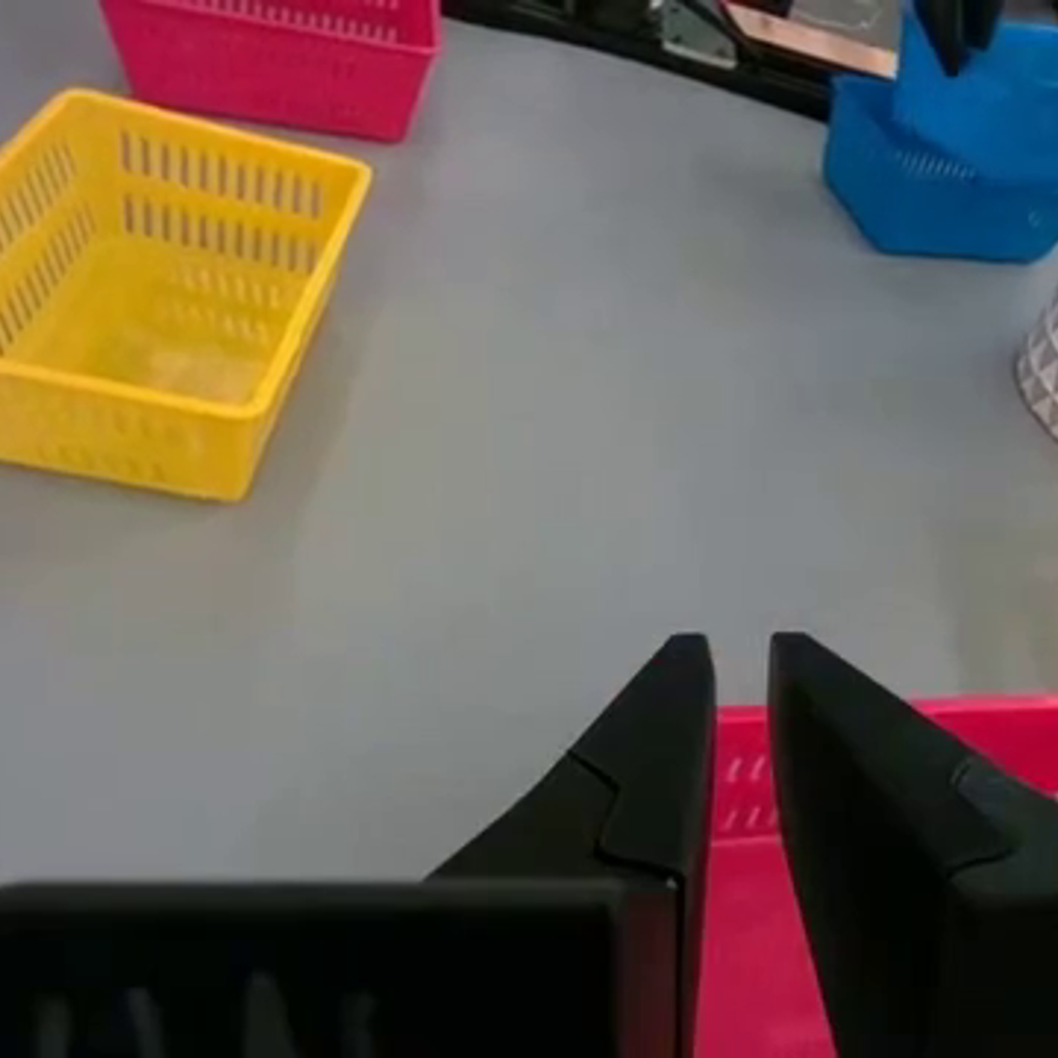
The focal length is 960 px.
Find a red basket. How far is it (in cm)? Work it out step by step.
Pixel: (312, 63)
Edges: (127, 70), (427, 70)
Apparent size = 427 − 127 = 300 px
True size ≈ 13.4 cm
Distance = focal length × true size ÷ apparent size = 960 × 13.4 ÷ 300 = 42.9 cm
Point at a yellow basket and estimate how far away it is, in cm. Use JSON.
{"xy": [83, 321], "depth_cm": 35.1}
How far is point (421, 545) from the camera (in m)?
0.326
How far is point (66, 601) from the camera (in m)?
0.279
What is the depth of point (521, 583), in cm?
32.7
